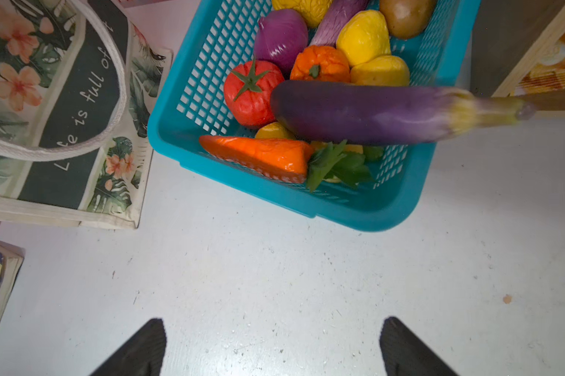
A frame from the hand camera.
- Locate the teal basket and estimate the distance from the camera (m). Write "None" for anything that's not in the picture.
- x=354, y=215, 0.178 meters
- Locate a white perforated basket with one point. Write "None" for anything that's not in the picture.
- None
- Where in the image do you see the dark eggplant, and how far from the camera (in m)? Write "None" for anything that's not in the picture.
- x=354, y=113, 0.181 meters
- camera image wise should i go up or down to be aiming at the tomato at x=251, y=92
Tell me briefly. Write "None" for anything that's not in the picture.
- Going by the hand-eye camera, the hand must shift toward the tomato at x=251, y=92 up.
